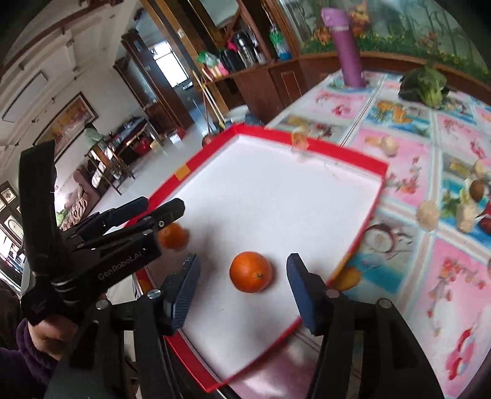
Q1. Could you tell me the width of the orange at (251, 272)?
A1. About 35mm

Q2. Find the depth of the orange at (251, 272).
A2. About 133mm

